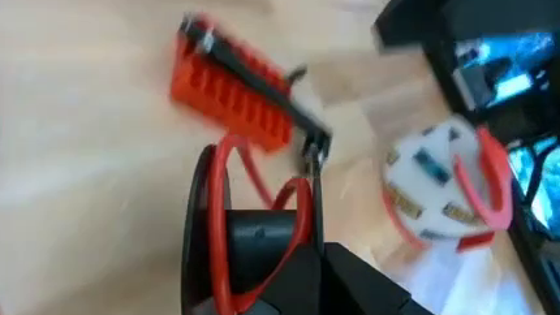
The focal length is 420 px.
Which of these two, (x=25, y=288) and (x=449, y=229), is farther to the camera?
(x=449, y=229)

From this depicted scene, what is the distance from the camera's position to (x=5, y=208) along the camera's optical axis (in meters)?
0.121

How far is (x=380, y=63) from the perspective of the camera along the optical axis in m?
0.401

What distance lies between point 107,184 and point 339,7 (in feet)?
0.955

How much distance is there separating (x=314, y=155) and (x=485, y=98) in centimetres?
39.7

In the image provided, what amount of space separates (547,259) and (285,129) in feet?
1.400

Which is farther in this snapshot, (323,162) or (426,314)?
(323,162)

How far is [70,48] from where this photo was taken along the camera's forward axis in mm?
160

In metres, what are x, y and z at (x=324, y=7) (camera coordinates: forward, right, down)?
(0.353, 0.036, -0.122)

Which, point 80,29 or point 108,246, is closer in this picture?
point 108,246

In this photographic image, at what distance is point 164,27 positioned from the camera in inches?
7.99

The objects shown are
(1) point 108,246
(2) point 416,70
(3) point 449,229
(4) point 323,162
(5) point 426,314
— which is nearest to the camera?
(5) point 426,314

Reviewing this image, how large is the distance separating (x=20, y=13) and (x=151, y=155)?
67 millimetres

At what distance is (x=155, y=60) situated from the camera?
0.190 m

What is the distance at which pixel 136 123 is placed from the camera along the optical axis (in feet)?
0.552

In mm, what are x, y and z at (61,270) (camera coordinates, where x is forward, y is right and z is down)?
(125, -67, 35)

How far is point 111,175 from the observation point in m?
0.151

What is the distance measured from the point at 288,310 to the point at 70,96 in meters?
0.124

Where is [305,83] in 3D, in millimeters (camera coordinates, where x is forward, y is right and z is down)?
(282, 16, -48)

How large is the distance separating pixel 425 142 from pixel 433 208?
44 millimetres

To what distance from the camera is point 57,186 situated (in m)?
0.135

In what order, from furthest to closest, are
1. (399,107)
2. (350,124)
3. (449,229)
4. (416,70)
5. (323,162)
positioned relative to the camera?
(416,70) → (399,107) → (350,124) → (449,229) → (323,162)

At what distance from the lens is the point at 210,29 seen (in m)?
0.184
